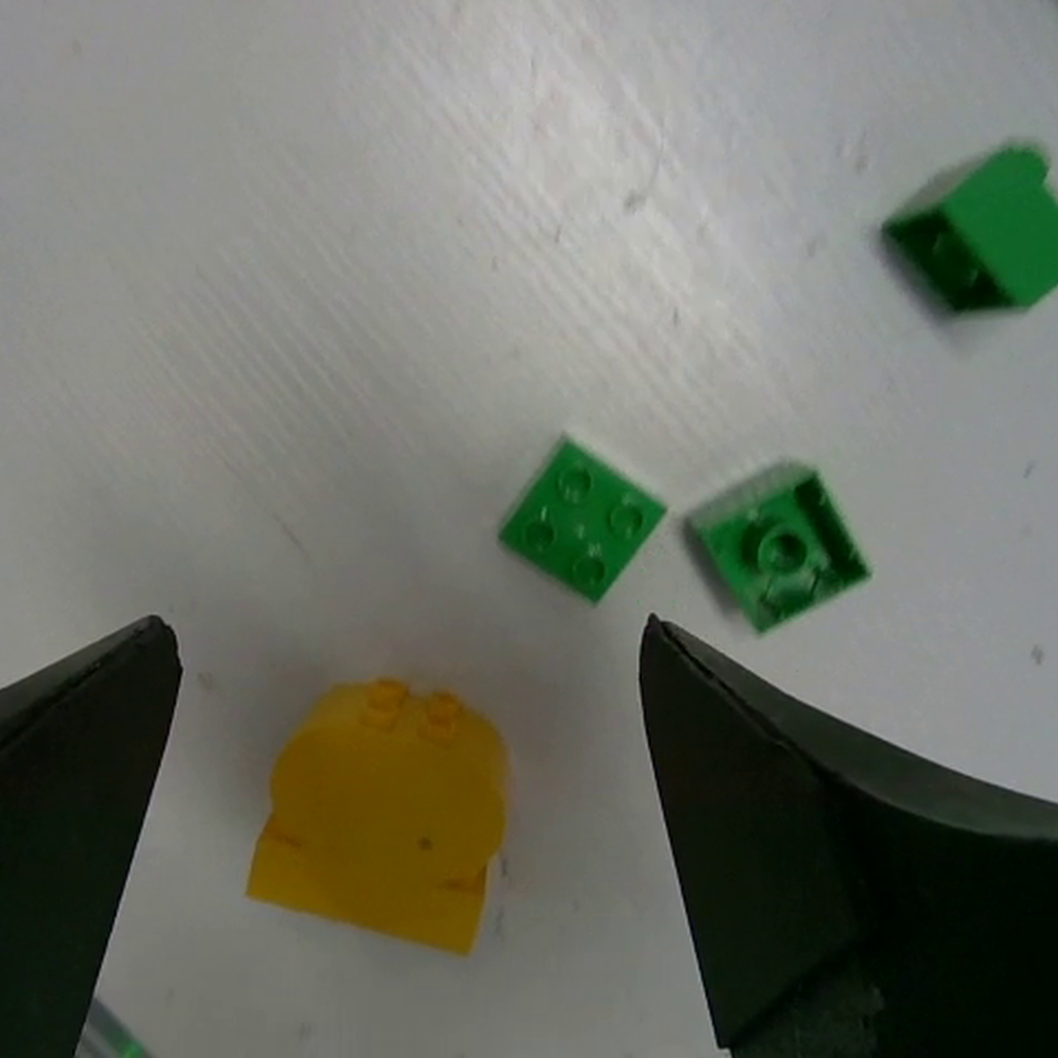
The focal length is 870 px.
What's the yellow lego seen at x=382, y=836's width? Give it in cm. 6.2
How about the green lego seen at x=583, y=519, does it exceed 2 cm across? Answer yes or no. yes
